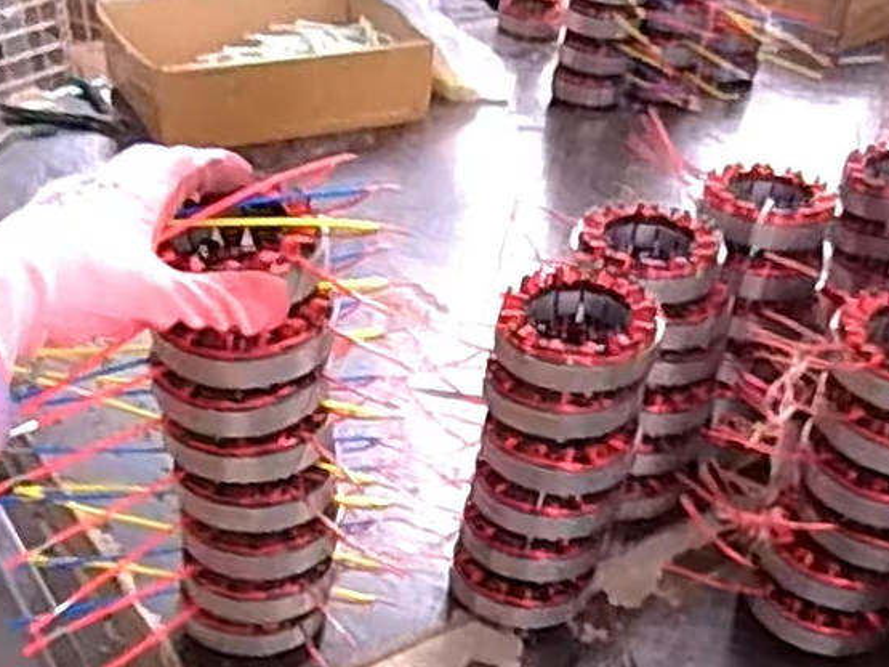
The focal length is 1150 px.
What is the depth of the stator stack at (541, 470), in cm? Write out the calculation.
Edge pixels: (592, 262), (513, 632)
True span ≈ 21.9 cm
Span in pixels = √((592 − 513)² + (632 − 262)²) = 378 px
Depth = focal length × true span / span in pixels = 1150 × 21.9 / 378 = 66.6 cm
